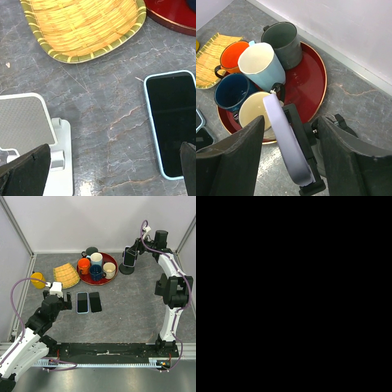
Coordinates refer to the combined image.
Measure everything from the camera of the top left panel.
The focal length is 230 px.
Q1. Say whether the white empty phone stand located at [30, 138] is less than 0.09 m from the pincer tips. Write 1 for yes and 0 for no.
A1. 0

